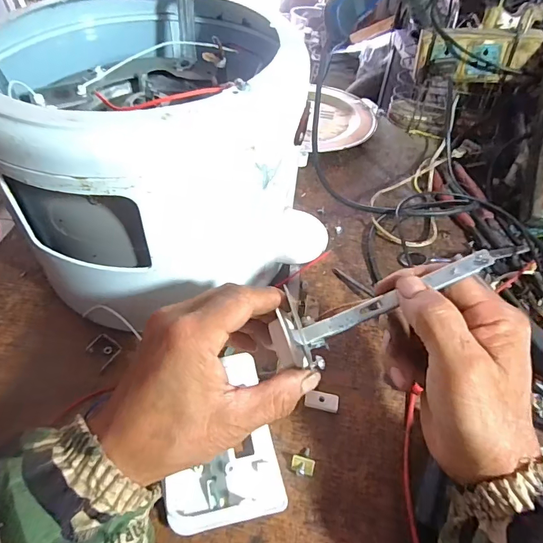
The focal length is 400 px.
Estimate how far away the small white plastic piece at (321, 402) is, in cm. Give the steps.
Opposite edges: (304, 397), (339, 405)
Real size ≈ 2.8 cm
Size in the image = √((339 − 304)² + (405 − 397)²) = 36 px
Depth = focal length × real size / size in the image = 400 × 2.8 / 36 = 31.1 cm
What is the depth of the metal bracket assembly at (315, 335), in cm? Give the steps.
Opposite edges: (269, 328), (495, 262)
Real size ≈ 14.8 cm
Size in the image = √((495 − 269)² + (328 − 262)²) = 235 px
Depth = focal length × real size / size in the image = 400 × 14.8 / 235 = 25.2 cm
